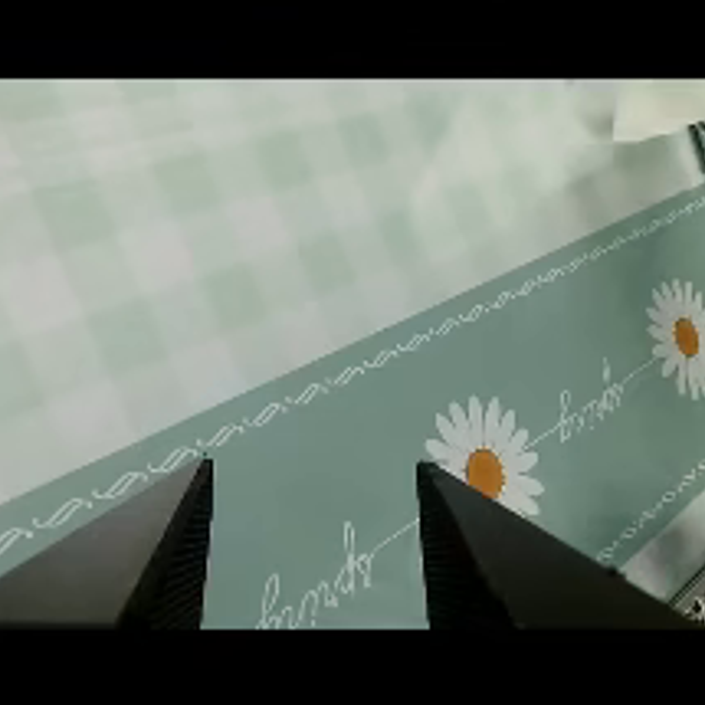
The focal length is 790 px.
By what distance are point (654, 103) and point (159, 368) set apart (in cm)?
61.3

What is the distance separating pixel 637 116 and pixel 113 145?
0.556 m

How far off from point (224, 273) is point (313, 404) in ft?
0.337

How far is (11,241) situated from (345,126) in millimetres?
263

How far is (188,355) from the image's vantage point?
1.555 ft

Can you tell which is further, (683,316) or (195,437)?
(683,316)

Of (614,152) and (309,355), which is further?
(614,152)

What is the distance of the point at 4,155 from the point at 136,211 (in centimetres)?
7.8

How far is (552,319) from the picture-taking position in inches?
26.43

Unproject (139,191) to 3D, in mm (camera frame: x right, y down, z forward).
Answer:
(-130, -98, 479)

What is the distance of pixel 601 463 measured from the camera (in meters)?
0.667

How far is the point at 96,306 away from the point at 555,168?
17.59 inches

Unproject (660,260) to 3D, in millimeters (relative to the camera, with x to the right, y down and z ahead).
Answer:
(301, -90, 781)

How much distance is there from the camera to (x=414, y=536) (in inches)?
21.21

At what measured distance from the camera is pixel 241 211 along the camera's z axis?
0.518m

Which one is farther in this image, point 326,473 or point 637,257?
point 637,257

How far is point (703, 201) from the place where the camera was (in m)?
0.847

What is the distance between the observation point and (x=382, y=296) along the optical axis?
22.48 inches

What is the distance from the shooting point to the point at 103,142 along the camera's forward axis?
18.60 inches

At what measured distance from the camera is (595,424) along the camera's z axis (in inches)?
26.53

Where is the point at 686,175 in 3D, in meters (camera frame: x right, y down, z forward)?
(0.349, -0.185, 0.839)
